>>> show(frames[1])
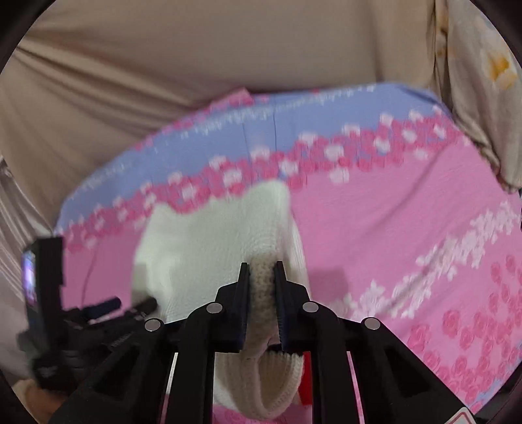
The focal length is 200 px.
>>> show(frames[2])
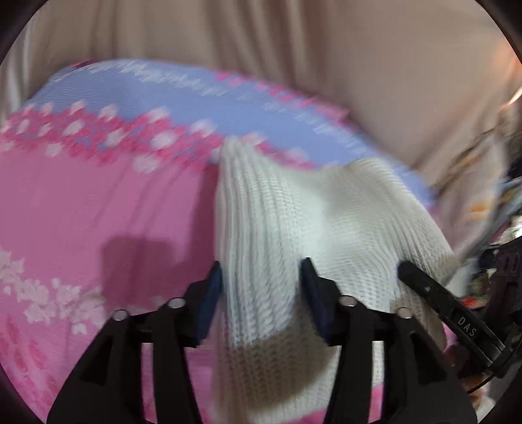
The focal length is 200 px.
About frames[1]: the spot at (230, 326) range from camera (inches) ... 2.9
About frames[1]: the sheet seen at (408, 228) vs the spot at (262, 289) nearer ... spot at (262, 289)
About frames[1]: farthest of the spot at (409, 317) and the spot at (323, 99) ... spot at (323, 99)
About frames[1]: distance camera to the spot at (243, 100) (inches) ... 19.0
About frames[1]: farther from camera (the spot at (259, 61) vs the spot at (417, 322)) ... spot at (259, 61)
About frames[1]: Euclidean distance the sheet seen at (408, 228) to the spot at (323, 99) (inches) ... 14.1
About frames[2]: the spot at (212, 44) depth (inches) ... 12.9
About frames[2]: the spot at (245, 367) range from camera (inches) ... 3.1
